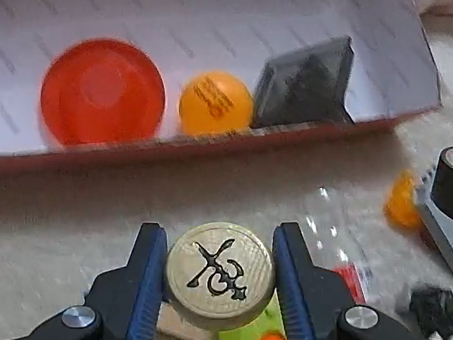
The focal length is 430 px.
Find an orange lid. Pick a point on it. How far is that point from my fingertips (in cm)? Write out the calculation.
Where the fingertips would meet: at (216, 235), depth ≈ 13.1 cm
Orange lid: at (103, 101), depth ≈ 21.5 cm
Forward = object depth - fingertip depth = 21.5 - 13.1 = 8.4 cm
Right of the fingertips ≈ -5.8 cm
Down from the fingertips ≈ -4.5 cm
Distance = √(forward² + right² + down²) = √(8.4² + (-5.8)² + (-4.5)²) = 11.2 cm
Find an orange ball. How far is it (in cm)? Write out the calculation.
Pixel: (215, 103)
Opposite edges: (178, 107), (252, 98)
Size in the image = √((252 - 178)² + (107 - 98)²) = 75 px
True size ≈ 3.8 cm
Distance from the camera = focal length × true size / size in the image = 430 × 3.8 / 75 = 21.8 cm
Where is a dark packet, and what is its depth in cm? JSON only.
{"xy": [303, 84], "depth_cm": 23.4}
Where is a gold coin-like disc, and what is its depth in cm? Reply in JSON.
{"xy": [221, 274], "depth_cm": 10.9}
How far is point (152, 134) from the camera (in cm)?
23.2
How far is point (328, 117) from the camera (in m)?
0.216
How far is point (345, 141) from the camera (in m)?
0.266
